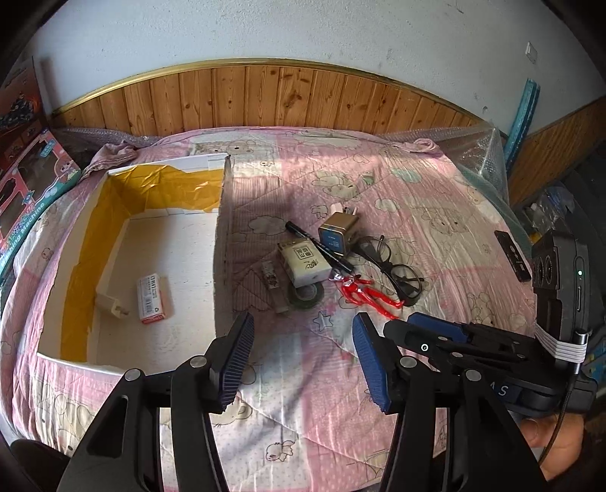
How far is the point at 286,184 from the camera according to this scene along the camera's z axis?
47.4cm

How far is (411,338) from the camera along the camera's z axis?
0.483 feet

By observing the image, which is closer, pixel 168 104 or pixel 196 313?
pixel 196 313

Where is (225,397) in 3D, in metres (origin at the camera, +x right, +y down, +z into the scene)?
(-0.027, 0.049, 0.068)

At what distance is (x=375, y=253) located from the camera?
1.283ft

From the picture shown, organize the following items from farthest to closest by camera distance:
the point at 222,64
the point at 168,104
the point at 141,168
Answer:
1. the point at 168,104
2. the point at 222,64
3. the point at 141,168

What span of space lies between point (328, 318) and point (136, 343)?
27.4 cm

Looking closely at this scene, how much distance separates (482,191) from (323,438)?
0.887 metres

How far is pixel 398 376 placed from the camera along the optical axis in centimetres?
7.2

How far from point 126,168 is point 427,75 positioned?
0.849 metres

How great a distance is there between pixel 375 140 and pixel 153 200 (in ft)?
2.208

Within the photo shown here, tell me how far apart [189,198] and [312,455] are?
0.425m

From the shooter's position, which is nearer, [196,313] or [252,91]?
[196,313]

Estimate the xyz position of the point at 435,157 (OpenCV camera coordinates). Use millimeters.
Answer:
(472, -353, 676)

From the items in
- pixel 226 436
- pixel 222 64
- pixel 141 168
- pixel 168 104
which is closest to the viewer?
pixel 226 436

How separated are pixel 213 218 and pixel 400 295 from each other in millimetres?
341

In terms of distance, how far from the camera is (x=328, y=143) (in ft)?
2.042

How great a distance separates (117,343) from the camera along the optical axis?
0.769 ft

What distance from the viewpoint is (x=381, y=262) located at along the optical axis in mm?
378

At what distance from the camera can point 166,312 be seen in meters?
0.279

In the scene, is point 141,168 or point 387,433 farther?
point 141,168

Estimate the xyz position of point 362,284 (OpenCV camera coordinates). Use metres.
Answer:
(0.088, 0.041, 0.332)

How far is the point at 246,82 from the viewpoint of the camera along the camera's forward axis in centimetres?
48.3
